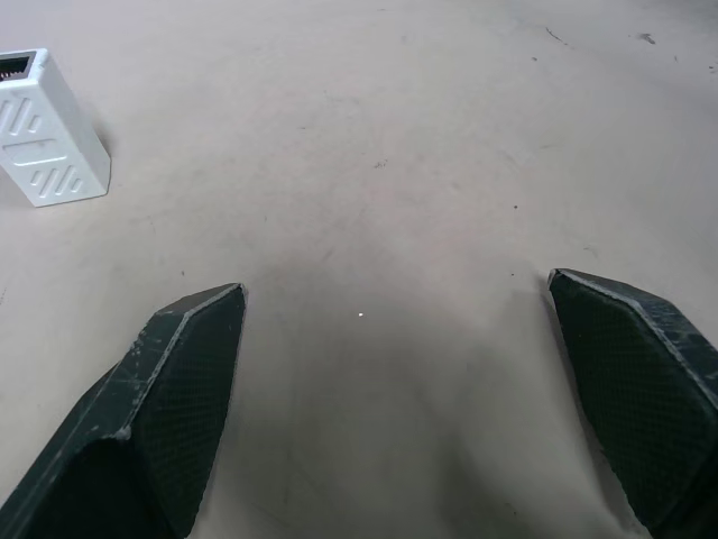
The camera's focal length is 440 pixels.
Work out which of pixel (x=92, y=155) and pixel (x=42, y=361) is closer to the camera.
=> pixel (x=42, y=361)
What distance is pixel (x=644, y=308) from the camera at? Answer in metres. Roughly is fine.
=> 0.07
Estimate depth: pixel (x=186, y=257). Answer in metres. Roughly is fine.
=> 0.12
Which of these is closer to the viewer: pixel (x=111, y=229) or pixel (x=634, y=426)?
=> pixel (x=634, y=426)
